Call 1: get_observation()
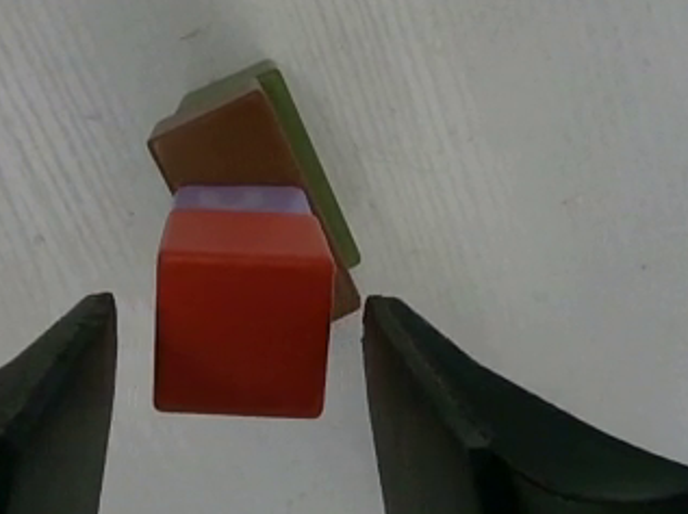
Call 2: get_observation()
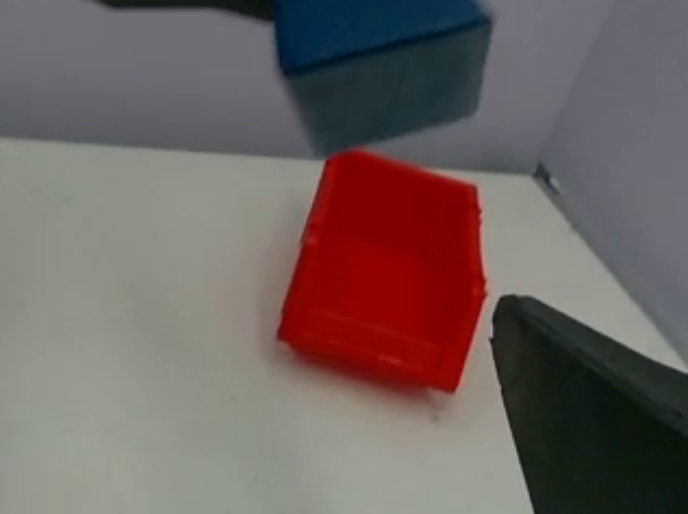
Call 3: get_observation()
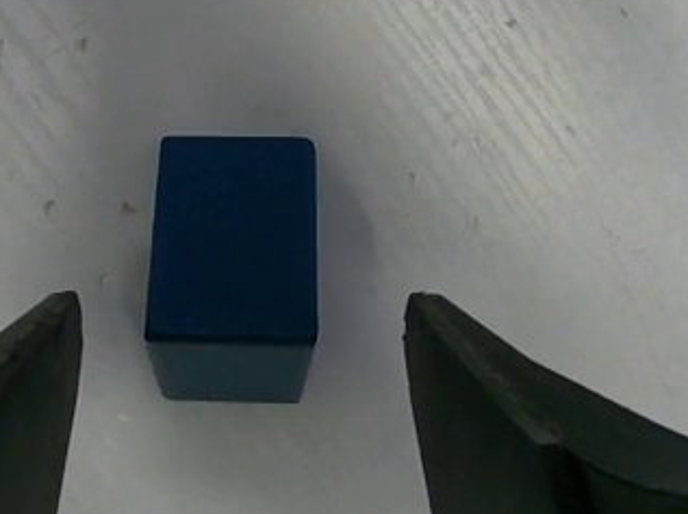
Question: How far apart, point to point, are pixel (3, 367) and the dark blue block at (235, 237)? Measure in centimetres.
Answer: 4.9

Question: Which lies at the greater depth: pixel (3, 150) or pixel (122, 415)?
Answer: pixel (122, 415)

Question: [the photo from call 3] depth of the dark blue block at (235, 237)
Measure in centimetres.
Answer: 14.3

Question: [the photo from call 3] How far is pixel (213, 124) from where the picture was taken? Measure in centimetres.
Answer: 14.8

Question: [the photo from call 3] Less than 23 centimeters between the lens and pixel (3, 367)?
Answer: Yes

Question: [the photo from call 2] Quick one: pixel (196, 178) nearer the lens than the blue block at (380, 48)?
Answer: No

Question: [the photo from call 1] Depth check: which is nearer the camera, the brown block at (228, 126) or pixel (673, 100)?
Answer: brown block at (228, 126)

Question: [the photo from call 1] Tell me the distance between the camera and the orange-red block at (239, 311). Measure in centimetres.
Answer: 14.1

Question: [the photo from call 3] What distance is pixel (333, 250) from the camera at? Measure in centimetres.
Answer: 16.3

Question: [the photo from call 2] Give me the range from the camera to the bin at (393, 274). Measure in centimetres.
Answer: 64.6

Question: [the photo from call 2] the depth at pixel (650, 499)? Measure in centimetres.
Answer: 9.8

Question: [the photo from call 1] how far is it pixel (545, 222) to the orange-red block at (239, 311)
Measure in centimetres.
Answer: 15.6

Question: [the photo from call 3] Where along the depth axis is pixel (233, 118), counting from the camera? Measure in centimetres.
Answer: 14.8

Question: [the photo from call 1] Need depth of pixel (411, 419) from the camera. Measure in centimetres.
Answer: 10.8

